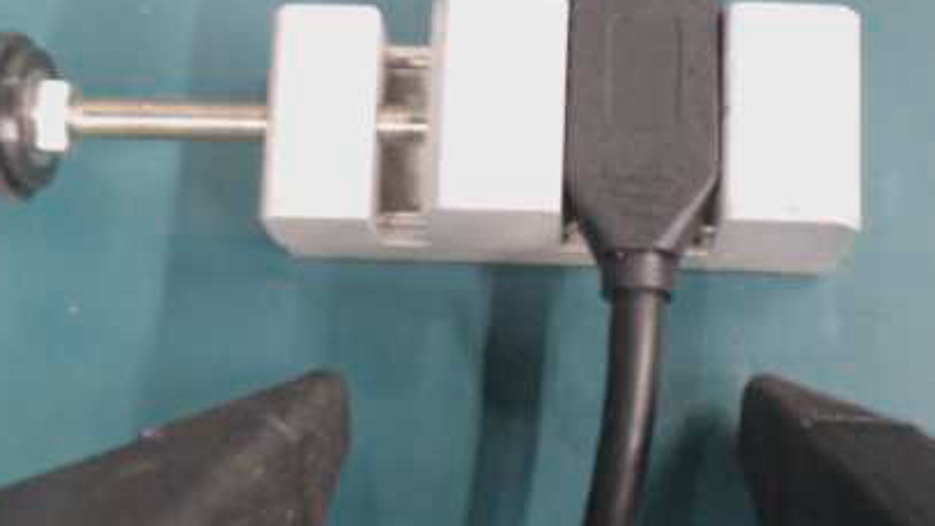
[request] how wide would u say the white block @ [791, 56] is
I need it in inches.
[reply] About 0.5in
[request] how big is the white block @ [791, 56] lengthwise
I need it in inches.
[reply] About 1.1in
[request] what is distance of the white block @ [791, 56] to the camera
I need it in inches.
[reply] About 5.9in
